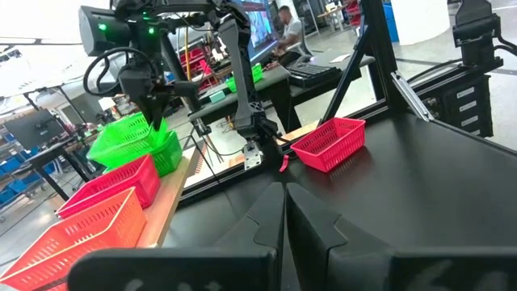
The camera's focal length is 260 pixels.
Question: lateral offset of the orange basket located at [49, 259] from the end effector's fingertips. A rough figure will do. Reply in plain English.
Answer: It comes to 11 inches to the left.

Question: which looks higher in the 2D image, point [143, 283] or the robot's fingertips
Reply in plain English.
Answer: The robot's fingertips are higher in the 2D image.

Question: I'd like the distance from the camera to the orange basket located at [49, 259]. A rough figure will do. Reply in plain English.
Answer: About 12 inches.

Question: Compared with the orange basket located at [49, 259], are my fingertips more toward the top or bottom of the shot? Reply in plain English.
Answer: The fingertips are closer to the top edge than the orange basket located at [49, 259].

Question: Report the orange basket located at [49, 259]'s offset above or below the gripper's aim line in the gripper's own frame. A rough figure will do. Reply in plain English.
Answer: Moving 7 inches down aligns it.

